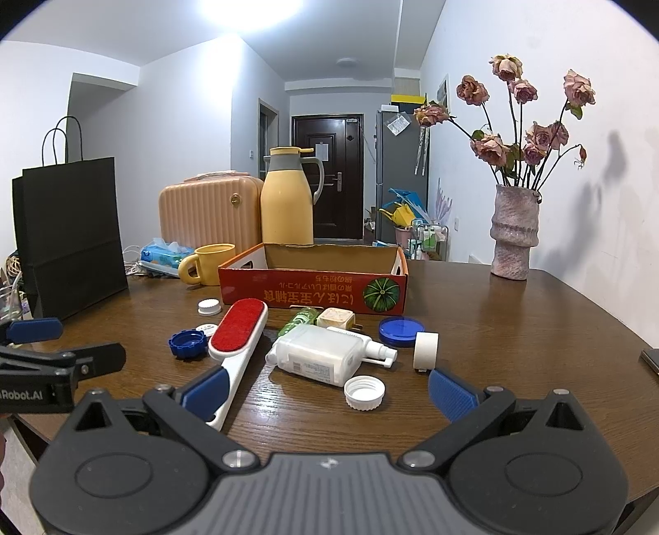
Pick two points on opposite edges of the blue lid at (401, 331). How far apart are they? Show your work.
Real size ≈ 5.7 cm
Endpoints: (379, 331), (419, 331)
Apparent size = 419 − 379 = 40 px
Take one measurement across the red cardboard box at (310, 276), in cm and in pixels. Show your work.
Real size ≈ 32.3 cm
Endpoints: (218, 271), (407, 282)
Apparent size = √((407 − 218)² + (282 − 271)²) = 189 px
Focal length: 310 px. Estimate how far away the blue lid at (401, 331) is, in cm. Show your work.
Depth = focal length × real size ÷ apparent size = 310 × 5.7 ÷ 40 = 44.2 cm
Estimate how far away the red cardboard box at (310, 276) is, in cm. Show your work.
Depth = focal length × real size ÷ apparent size = 310 × 32.3 ÷ 189 = 53.0 cm
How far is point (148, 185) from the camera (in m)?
2.890
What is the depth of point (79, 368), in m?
0.118
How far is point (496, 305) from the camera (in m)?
0.545
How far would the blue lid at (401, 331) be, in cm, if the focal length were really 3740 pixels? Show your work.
Depth = focal length × real size ÷ apparent size = 3740 × 5.7 ÷ 40 = 533.0 cm
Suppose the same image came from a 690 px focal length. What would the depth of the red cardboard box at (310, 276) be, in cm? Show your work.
Depth = focal length × real size ÷ apparent size = 690 × 32.3 ÷ 189 = 117.9 cm
